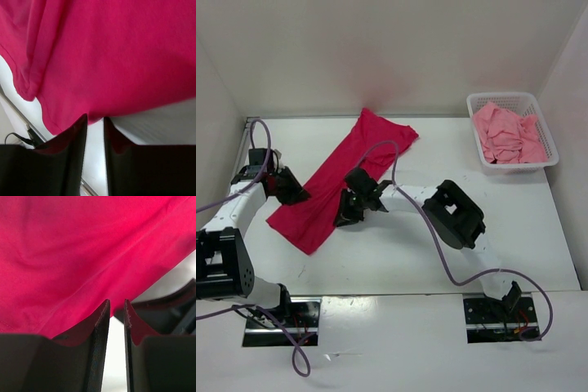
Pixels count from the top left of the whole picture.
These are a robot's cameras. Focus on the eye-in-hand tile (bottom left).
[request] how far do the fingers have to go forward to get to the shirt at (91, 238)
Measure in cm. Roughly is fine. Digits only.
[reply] 9
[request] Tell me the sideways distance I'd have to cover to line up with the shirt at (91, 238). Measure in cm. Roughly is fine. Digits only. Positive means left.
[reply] +3
